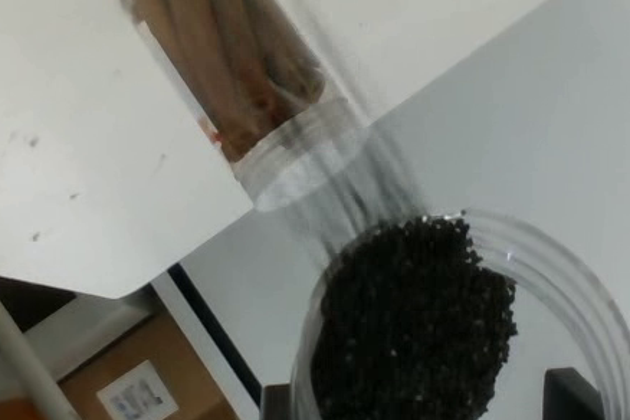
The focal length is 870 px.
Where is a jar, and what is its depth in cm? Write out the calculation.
Position in the image: (255, 88)
Opposite edges: (187, 103), (295, 29)
Size in the image = √((295 - 187)² + (103 - 29)²) = 131 px
Actual size ≈ 6.0 cm
Distance from the camera = focal length × actual size / size in the image = 870 × 6.0 / 131 = 39.8 cm
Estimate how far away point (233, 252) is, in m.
1.228
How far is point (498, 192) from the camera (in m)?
1.088
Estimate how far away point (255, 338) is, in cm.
122.6
